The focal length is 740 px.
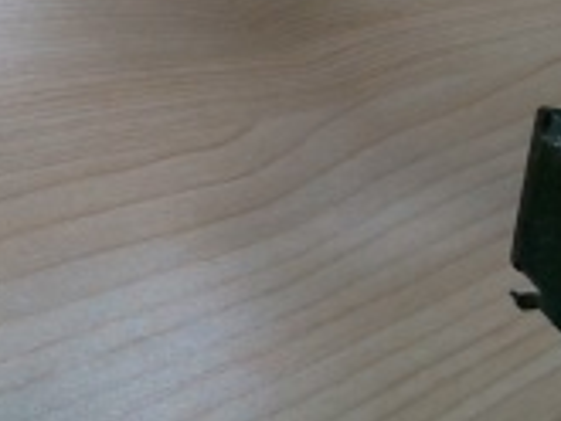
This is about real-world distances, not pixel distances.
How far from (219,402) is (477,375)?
5.7 centimetres

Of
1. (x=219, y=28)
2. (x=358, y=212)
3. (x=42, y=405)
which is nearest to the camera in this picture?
(x=42, y=405)

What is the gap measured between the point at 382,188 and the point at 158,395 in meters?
0.080

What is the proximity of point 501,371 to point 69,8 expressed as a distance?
0.132 m

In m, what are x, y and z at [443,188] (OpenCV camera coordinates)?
(0.040, -0.006, 0.193)

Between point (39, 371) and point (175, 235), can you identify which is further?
point (175, 235)

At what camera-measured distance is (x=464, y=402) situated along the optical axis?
157 mm

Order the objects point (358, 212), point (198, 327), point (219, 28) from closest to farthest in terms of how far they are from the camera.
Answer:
point (198, 327)
point (358, 212)
point (219, 28)

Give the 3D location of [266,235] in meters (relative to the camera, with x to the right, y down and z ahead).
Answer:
(-0.003, 0.005, 0.163)

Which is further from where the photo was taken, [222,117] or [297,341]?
[222,117]

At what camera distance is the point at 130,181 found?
6.20 inches

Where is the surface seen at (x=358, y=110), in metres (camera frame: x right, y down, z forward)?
(0.020, -0.027, 0.200)

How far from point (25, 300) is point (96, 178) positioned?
3.3 cm

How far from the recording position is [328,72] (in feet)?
0.673

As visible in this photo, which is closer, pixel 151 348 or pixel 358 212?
pixel 151 348

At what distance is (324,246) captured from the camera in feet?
0.549

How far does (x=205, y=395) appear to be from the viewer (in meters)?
0.136

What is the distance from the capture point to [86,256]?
14.3cm

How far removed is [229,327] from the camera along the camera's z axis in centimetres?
14.6

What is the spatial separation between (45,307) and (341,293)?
0.204 ft

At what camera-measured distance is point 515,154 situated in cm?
21.1

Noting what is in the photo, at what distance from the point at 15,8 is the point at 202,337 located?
9.7 centimetres

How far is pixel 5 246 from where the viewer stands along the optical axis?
13.7 centimetres
